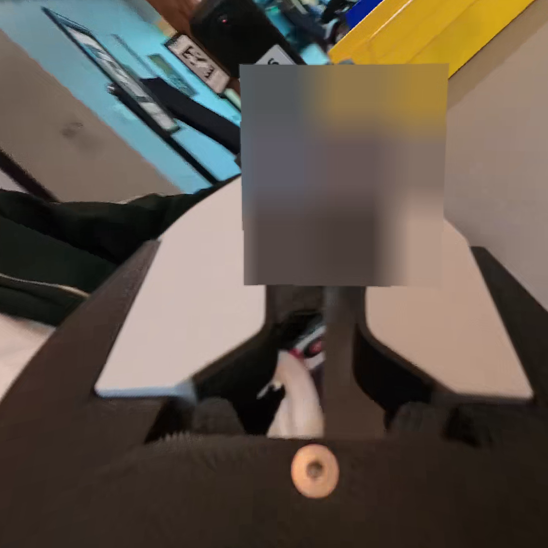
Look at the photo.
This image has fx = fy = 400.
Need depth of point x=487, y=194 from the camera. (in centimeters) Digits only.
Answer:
25.2
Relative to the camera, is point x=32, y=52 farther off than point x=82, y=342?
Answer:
yes
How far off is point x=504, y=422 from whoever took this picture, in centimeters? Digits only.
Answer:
6.2
